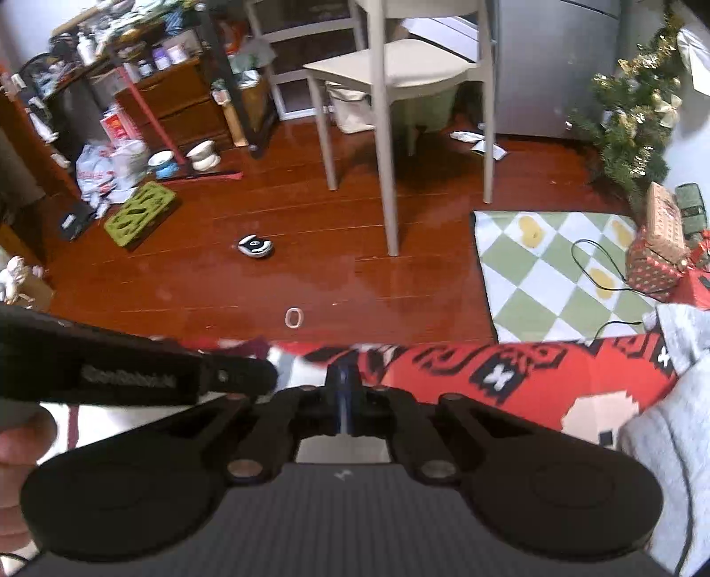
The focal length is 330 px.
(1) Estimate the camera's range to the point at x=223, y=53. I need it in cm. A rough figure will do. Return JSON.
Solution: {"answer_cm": 89}
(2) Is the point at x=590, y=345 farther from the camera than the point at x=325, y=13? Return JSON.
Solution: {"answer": false}
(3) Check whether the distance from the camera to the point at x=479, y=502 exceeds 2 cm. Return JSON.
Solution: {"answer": true}
